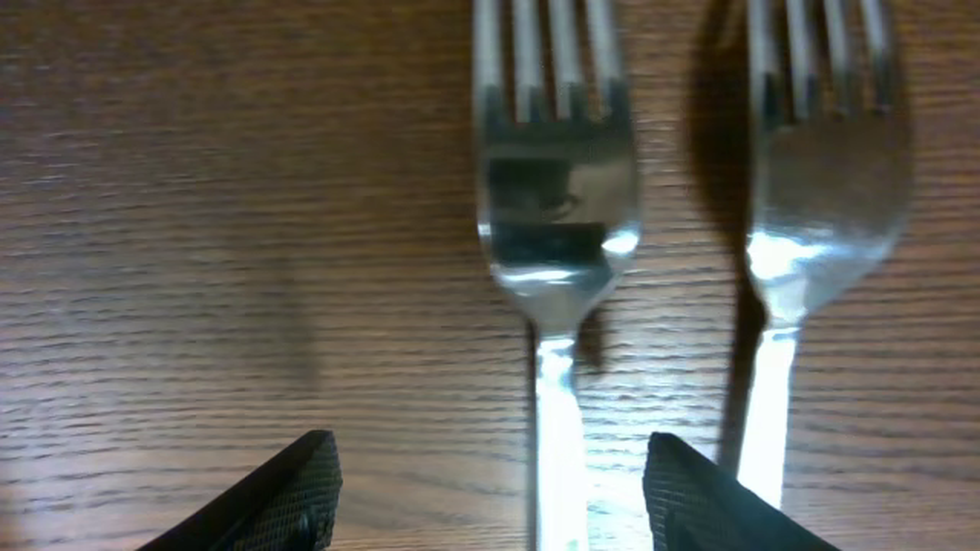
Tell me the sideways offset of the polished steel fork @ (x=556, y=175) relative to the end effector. Right by 1.2 centimeters
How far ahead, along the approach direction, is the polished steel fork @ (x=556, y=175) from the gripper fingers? 0.9 centimeters
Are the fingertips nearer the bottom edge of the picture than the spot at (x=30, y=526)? No
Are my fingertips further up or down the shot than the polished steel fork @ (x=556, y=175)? Down
